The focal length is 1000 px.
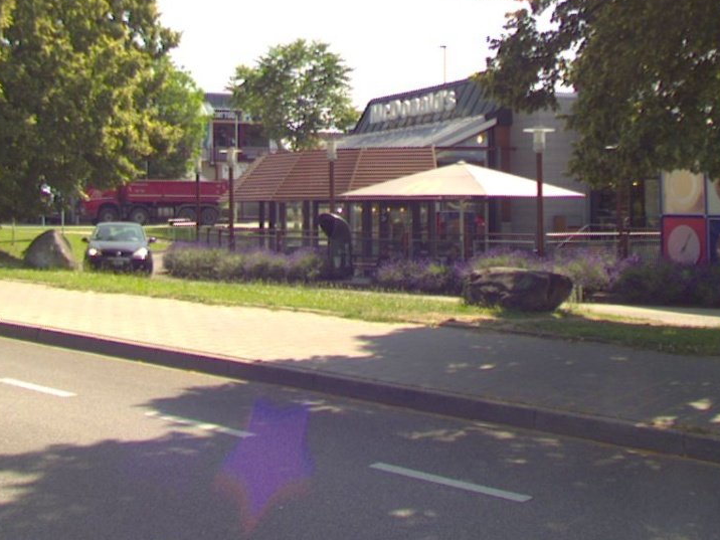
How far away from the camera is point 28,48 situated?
73.0ft

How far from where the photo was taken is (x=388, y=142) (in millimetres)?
32379

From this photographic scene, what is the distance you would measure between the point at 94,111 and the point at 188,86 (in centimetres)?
4313

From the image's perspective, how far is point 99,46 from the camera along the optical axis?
22.5 metres

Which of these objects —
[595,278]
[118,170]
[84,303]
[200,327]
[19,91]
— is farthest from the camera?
[118,170]

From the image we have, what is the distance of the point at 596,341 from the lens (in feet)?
32.2

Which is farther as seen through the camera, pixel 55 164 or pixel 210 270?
pixel 210 270

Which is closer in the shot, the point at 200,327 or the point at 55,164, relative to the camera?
the point at 200,327

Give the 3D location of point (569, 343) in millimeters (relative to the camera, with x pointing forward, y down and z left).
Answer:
(9808, 652, -1966)

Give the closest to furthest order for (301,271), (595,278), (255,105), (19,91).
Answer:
(595,278)
(19,91)
(301,271)
(255,105)

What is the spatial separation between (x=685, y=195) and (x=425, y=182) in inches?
217

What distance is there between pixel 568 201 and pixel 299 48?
67.7ft

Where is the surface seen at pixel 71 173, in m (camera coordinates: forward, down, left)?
(22.24, -2.11, 6.55)

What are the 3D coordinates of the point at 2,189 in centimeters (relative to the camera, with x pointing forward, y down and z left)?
(2138, -171, 784)

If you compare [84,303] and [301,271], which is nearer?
[84,303]

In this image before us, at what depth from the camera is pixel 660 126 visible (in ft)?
33.6

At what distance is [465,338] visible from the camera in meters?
10.3

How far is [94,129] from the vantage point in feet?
65.5

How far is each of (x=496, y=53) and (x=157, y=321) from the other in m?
4.82

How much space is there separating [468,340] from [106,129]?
12493 mm

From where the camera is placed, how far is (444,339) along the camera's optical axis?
10139mm

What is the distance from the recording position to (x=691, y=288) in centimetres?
1742

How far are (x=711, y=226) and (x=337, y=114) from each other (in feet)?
100
